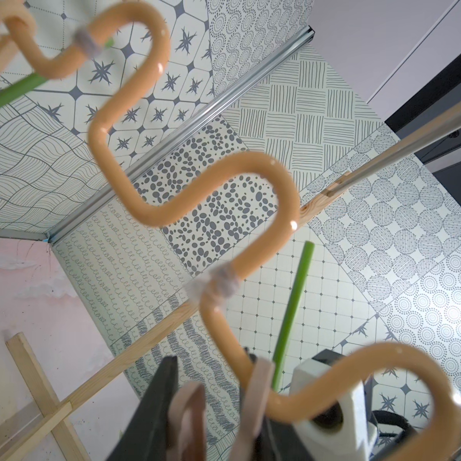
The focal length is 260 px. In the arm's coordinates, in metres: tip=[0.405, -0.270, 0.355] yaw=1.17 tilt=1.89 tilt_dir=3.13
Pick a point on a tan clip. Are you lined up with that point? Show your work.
Tan clip: at (187, 425)
Spot straight below the gripper: below the picture
Error right in the picture ≈ -0.004 m
Error up in the picture ≈ -0.027 m (measured in the arm's xy plane; from this camera angle, the point appears above the landing spot)
Picture right, in the arm's axes = (cos(yaw), sin(yaw)) = (cos(1.17), sin(1.17)) = (0.390, 0.921)
Picture up, in the arm's axes = (-sin(yaw), cos(yaw)) = (-0.921, 0.390)
Move = error right × picture right + error up × picture up = -0.004 × (0.390, 0.921) + (-0.027) × (-0.921, 0.390) = (0.023, -0.014) m
New position = tip + move = (0.405, -0.270) + (0.023, -0.014) = (0.428, -0.284) m
Length of the move = √(0.023² + (-0.014)²) = 0.027 m
Lined up (within 0.02 m)? 0.027 ≥ 0.02, so no
